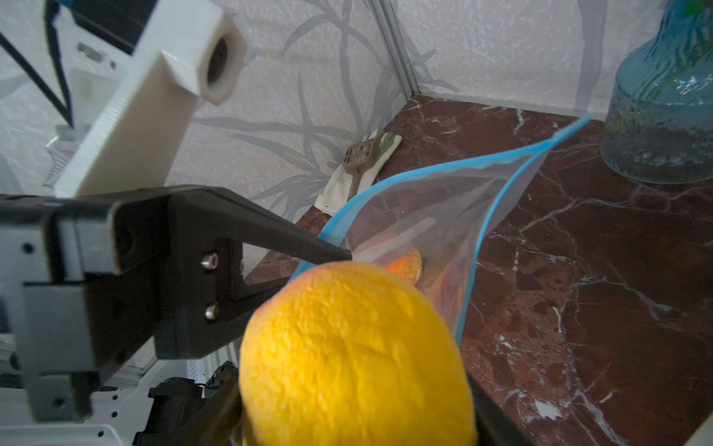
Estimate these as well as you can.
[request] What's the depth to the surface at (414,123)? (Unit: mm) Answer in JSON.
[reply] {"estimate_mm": 612}
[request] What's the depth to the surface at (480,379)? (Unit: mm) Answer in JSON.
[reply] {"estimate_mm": 85}
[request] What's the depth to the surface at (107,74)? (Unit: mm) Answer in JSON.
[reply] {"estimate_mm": 94}
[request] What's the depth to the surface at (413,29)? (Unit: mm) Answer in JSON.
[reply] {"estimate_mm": 569}
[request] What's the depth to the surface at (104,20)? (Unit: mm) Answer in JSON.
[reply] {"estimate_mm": 86}
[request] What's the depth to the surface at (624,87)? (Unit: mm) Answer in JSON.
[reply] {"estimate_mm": 278}
